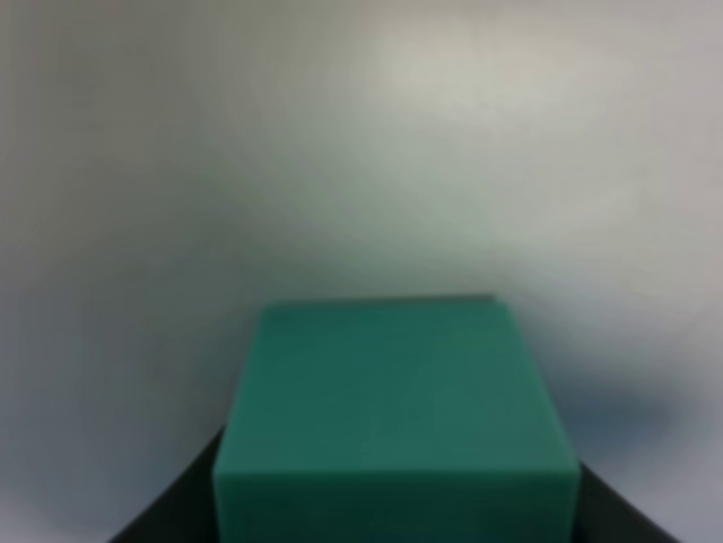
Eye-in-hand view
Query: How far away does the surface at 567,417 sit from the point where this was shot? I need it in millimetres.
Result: Maybe 112mm.
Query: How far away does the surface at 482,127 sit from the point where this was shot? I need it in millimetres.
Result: Maybe 95mm.
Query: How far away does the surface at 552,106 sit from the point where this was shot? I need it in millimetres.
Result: Maybe 94mm.
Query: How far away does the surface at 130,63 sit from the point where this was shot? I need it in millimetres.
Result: Maybe 93mm.
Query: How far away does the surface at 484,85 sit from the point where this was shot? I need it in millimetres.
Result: Maybe 93mm.
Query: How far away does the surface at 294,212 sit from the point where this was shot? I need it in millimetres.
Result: Maybe 100mm.
